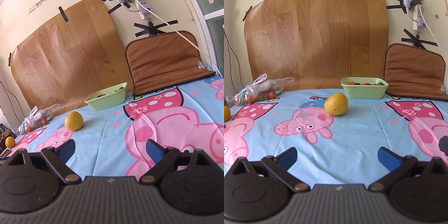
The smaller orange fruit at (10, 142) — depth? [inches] 19.8
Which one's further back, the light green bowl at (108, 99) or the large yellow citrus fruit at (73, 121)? light green bowl
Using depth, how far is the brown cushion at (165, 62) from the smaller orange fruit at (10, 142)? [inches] 34.4
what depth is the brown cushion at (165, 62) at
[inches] 21.0
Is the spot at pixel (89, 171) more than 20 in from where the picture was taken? no
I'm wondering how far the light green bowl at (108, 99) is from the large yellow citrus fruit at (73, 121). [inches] 5.9
